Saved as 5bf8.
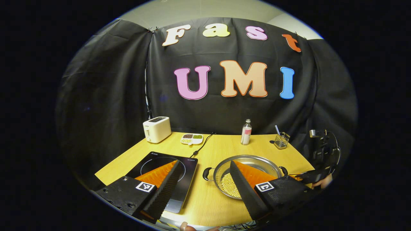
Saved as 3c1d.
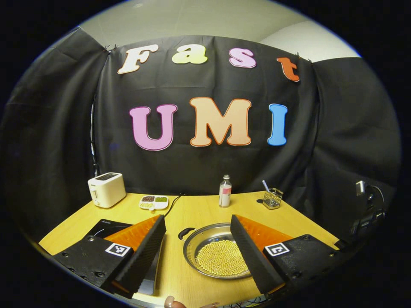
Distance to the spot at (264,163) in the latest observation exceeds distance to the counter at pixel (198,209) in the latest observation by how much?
The spot at (264,163) in the latest observation is farther by 16.5 cm.
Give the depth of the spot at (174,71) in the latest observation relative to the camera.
65.7 cm or so.
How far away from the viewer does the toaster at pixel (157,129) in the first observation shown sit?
Somewhere near 64.7 cm.
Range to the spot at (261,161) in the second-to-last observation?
It's 35.6 cm away.
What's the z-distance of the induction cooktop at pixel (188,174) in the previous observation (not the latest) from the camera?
That's 33.2 cm.
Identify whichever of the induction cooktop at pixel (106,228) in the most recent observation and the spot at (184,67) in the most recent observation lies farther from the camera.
The spot at (184,67) in the most recent observation is further.
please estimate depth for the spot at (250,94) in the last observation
Estimated at 67.9 cm.
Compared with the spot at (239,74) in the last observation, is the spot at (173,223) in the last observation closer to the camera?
yes
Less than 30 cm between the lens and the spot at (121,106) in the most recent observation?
no
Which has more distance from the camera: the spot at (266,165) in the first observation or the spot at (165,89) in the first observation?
The spot at (165,89) in the first observation is further.
